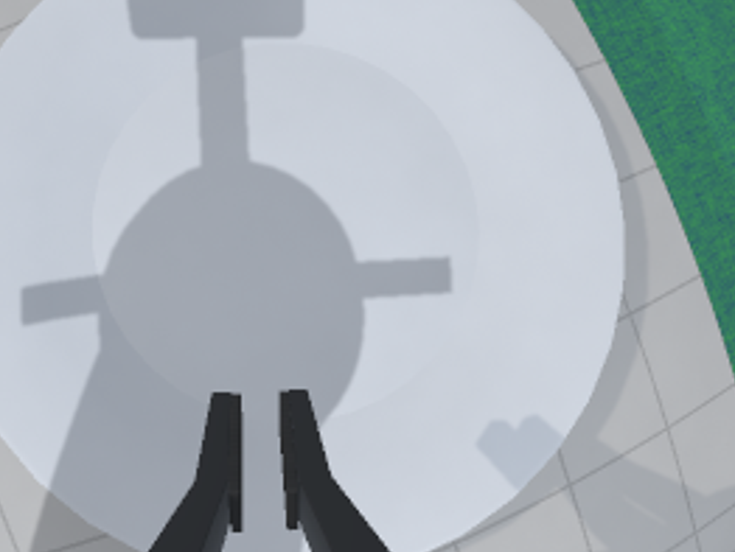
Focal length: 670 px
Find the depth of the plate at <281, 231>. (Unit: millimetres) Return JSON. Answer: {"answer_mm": 250}
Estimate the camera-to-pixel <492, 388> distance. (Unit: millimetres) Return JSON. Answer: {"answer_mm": 248}
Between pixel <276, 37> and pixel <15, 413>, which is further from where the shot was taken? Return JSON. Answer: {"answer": "pixel <276, 37>"}
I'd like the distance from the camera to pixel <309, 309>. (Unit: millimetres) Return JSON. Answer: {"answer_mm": 248}
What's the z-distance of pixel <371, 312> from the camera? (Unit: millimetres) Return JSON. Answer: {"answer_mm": 252}
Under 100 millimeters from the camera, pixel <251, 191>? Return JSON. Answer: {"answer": false}
